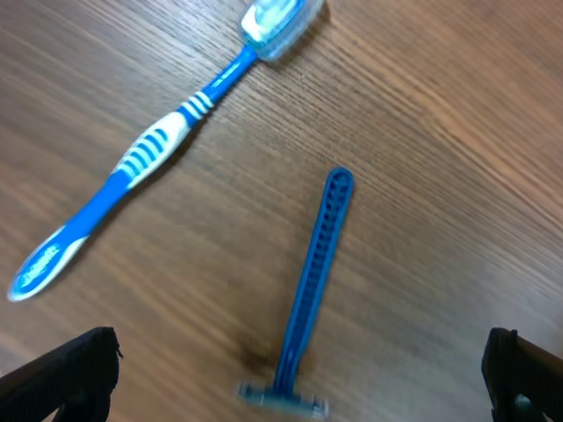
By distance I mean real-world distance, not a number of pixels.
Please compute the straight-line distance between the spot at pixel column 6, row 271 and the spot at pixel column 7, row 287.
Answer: about 0.8 centimetres
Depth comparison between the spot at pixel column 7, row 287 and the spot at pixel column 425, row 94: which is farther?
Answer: the spot at pixel column 7, row 287
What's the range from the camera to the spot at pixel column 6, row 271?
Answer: about 18.3 centimetres
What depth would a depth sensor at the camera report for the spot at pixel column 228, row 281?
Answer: about 17.7 centimetres
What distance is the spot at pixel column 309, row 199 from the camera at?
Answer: about 16.9 centimetres
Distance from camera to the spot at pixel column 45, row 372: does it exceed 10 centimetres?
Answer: nope
